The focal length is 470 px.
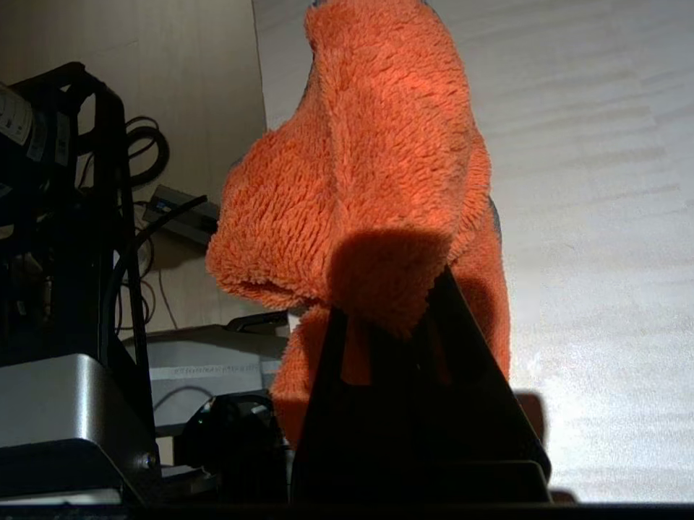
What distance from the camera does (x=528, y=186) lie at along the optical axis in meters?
0.215

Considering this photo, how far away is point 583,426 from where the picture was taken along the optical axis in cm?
18.0

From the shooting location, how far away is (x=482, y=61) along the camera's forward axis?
24.0 centimetres

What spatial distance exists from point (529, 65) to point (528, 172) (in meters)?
0.059

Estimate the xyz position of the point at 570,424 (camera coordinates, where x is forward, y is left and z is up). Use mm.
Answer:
(181, -89, -65)

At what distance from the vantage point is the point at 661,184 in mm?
198

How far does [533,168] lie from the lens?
21.6 centimetres

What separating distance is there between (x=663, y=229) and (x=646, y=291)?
0.093ft

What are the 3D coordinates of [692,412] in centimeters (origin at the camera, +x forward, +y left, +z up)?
(17.2, -13.1, -5.8)

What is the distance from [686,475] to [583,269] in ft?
0.277

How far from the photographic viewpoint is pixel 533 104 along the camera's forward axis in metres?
0.225

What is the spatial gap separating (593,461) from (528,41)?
0.650 feet

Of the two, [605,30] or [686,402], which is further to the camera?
[605,30]

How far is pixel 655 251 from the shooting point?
0.628 feet

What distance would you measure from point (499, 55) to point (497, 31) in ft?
0.048

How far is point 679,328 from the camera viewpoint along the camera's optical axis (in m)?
0.181

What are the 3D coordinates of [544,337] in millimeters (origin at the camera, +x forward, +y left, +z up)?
(193, -83, -33)

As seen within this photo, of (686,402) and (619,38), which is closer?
(686,402)

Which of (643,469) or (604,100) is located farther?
(604,100)

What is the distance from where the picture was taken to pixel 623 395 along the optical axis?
17.9 cm

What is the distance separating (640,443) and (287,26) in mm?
280
